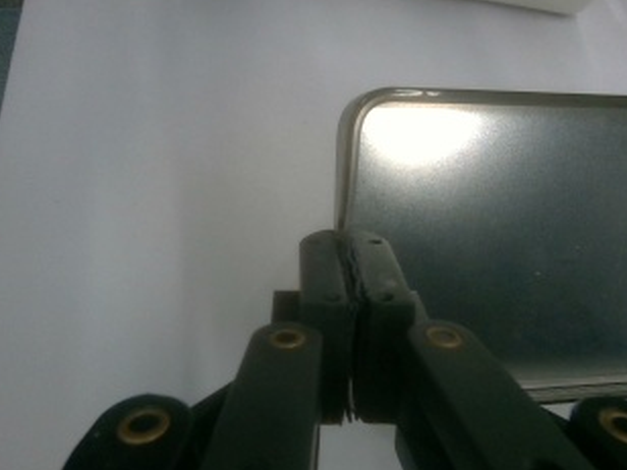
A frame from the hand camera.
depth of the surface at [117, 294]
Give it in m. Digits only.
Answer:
0.174
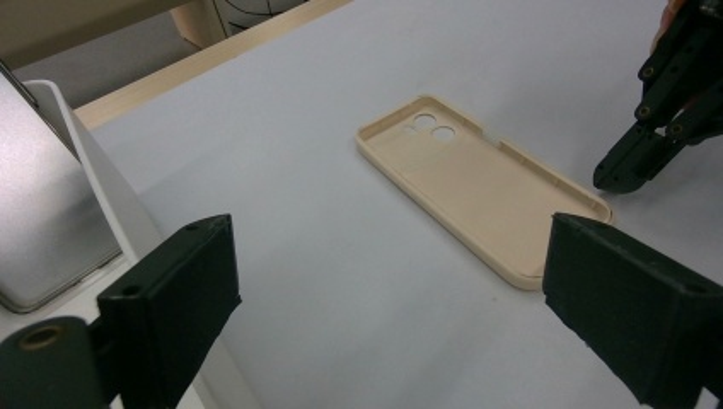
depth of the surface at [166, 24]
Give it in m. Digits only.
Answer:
2.178
